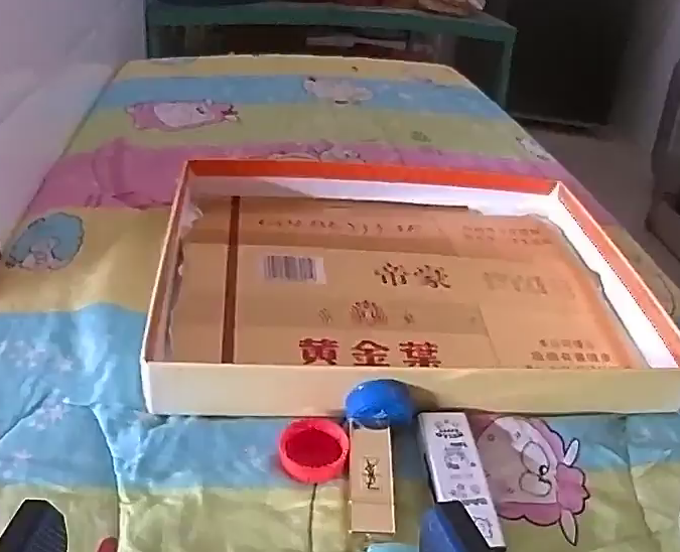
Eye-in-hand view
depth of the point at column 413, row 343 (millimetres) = 343
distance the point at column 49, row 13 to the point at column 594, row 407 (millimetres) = 540
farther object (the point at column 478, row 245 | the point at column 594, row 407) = point at column 478, row 245
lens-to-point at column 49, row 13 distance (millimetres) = 496
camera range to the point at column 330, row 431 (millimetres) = 275
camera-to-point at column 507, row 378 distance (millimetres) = 288
